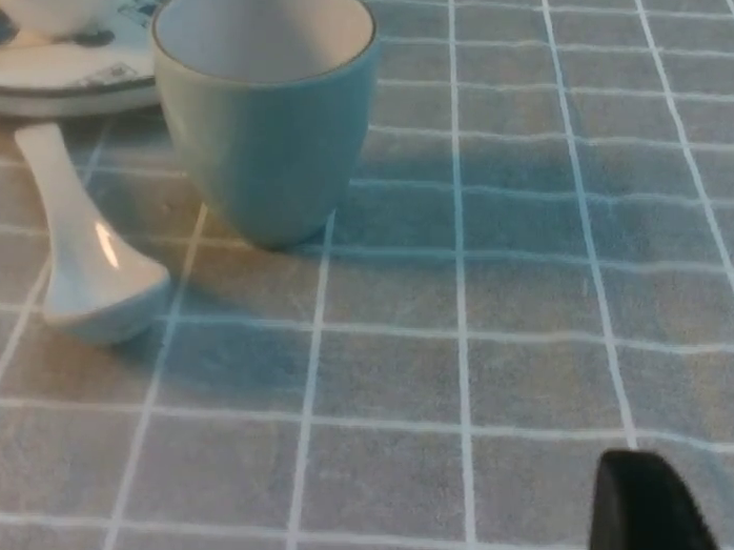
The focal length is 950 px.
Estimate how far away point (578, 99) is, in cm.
43.1
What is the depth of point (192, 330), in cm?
31.5
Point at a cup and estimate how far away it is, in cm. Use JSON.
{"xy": [266, 52], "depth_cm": 34.4}
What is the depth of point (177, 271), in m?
0.34
